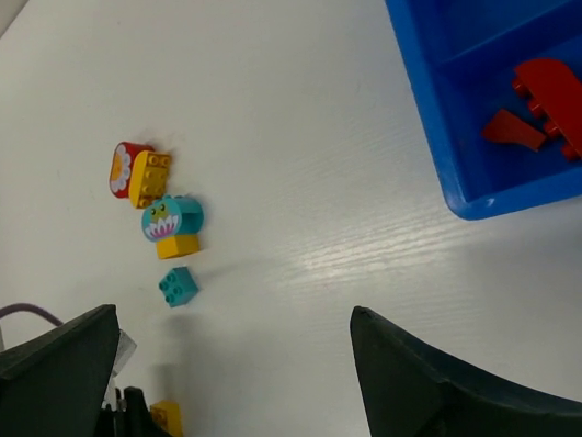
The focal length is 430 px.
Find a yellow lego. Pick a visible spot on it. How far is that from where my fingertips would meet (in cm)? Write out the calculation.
Where the fingertips would meet: at (232, 315), depth ≈ 14.9 cm
Yellow lego: at (150, 167), depth ≈ 45.7 cm
Ahead = object depth − fingertip depth = 45.7 − 14.9 = 30.8 cm
Right of the fingertips ≈ -9.9 cm
Down from the fingertips ≈ -11.8 cm
Distance = √(ahead² + right² + down²) = √(30.8² + (-9.9)² + (-11.8)²) = 34.4 cm
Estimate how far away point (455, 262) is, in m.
0.30
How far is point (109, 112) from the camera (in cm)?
53.2
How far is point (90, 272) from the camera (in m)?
0.59
